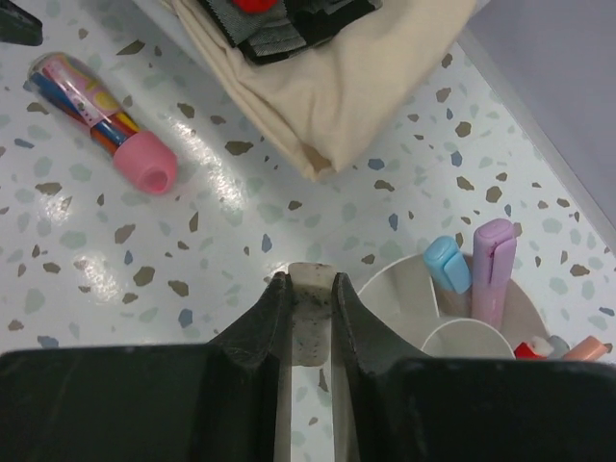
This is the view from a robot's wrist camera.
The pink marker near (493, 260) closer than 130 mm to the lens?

no

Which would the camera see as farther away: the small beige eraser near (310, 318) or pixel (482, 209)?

pixel (482, 209)

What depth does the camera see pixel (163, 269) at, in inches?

12.6

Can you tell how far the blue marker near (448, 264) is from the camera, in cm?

22.7

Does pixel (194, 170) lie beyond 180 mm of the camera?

yes

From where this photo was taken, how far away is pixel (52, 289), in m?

0.306

